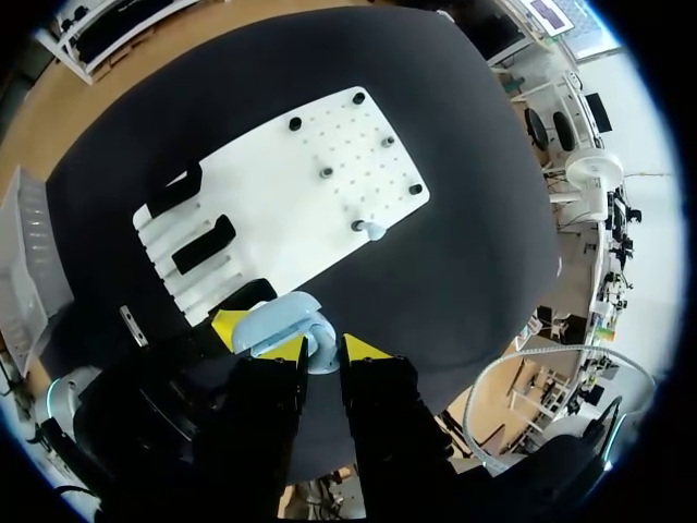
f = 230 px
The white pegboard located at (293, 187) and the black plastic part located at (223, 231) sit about 0.080m from each other.
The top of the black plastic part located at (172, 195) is 0.042m above the table.
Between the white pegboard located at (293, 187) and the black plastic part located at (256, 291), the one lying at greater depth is the white pegboard.
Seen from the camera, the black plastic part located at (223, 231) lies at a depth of 0.168m.
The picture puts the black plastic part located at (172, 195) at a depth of 0.167m.
